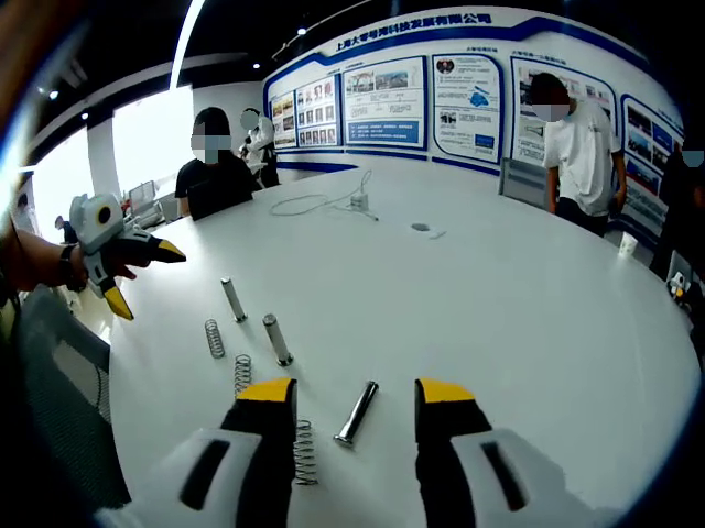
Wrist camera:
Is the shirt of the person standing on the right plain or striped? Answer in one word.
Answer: Plain
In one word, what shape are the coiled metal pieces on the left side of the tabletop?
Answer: Helical
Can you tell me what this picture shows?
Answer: A gripper with yellow-tipped jaws reaches over a white table holding metal pins and springs, with people around it and display panels with Chinese text on the wall behind.
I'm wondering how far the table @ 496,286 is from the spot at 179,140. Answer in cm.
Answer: 485.8 centimeters
